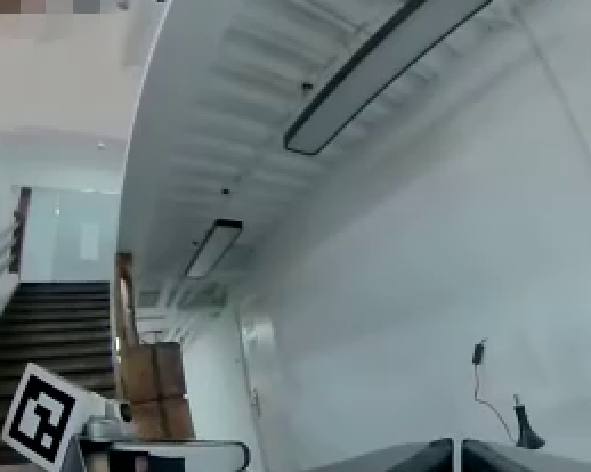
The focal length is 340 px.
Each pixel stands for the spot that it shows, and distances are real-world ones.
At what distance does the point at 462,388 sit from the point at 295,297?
5.843 ft

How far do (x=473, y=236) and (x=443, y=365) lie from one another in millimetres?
696

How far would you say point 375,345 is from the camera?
81.02 inches

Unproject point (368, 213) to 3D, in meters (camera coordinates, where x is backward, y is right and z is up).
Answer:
(-2.222, 0.453, 0.152)

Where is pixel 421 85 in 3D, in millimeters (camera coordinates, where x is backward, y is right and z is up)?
(-1899, 667, 912)

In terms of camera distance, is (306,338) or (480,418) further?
(306,338)

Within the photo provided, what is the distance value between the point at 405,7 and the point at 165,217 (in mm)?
2511

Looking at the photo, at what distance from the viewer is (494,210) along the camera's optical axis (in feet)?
4.537

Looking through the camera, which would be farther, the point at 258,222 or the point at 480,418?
the point at 258,222

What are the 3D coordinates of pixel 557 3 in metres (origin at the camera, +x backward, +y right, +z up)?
(-1.161, 1.076, 1.180)

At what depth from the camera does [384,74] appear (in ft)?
4.519

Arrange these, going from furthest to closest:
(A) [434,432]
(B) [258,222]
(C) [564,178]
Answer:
(B) [258,222], (A) [434,432], (C) [564,178]

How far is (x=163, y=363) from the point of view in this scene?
101.2 centimetres

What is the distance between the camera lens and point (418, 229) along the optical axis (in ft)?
5.930

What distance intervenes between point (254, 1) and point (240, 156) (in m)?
1.130

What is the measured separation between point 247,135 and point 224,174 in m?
0.443

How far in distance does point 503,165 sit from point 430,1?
0.774 meters

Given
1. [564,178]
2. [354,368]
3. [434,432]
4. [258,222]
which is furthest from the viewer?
[258,222]

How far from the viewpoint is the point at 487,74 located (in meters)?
1.493

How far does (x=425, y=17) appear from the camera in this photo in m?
1.106

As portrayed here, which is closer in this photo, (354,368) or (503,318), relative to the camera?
(503,318)

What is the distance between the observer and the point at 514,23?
4.505 feet

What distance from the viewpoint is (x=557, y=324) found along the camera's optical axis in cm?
104.3
